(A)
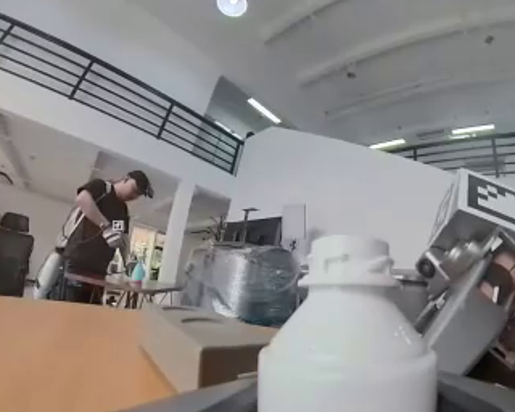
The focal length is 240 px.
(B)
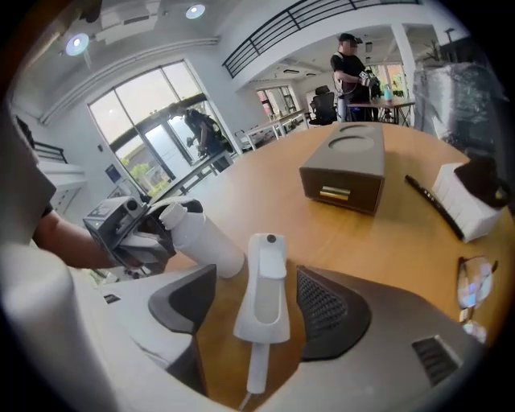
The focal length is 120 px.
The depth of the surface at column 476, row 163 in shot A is 11.0 ft.
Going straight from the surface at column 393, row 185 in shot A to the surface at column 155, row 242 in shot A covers 29.8 ft.
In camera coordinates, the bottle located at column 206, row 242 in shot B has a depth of 0.5 ft.
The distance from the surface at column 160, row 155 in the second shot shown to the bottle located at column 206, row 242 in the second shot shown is 16.0 ft.
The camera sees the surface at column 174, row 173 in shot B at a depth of 12.5 ft.
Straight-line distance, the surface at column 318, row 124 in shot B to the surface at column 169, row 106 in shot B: 15.9 ft.
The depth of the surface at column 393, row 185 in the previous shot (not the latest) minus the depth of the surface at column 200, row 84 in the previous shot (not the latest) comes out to -9.3 ft.
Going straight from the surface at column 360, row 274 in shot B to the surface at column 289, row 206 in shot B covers 0.6 ft.
